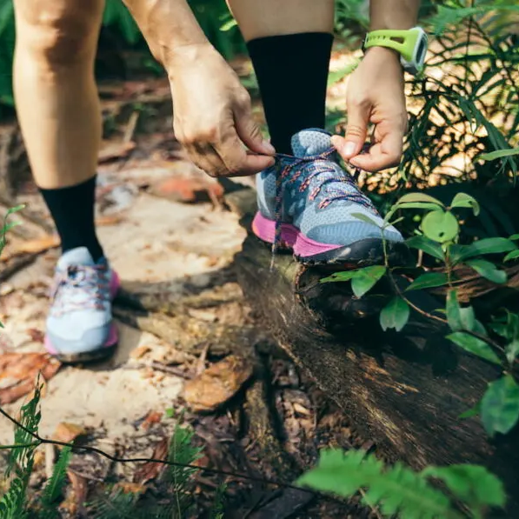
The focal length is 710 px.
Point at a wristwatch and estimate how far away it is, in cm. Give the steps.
Position in the image: (402, 45)
Opposite edges: (368, 33), (425, 54)
Size in pixels = √((425 − 368)² + (54 − 33)²) = 61 px
Physical size ≈ 7.6 cm
Depth = focal length × physical size / size in pixels = 710 × 7.6 / 61 = 88.5 cm
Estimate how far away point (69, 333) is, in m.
1.093
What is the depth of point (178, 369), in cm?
108.8
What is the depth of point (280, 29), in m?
0.949
